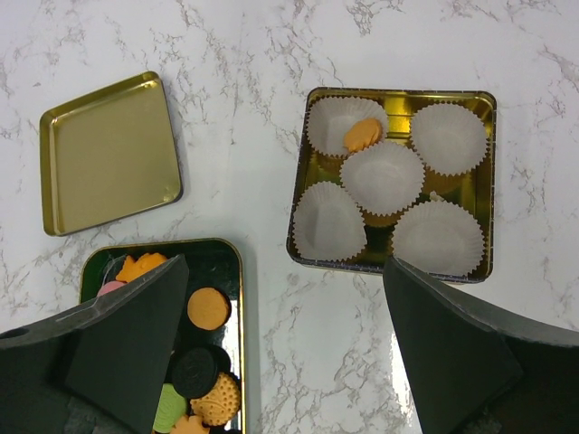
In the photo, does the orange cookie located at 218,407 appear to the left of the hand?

Yes.

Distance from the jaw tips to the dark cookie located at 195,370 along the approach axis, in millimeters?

Approx. 26mm.

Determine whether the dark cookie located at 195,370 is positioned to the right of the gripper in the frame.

No.

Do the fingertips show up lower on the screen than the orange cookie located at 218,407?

No.

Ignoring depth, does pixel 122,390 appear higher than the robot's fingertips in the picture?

No.

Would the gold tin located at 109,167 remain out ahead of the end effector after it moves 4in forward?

Yes.

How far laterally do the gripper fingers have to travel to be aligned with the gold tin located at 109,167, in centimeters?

21.5cm to the left.

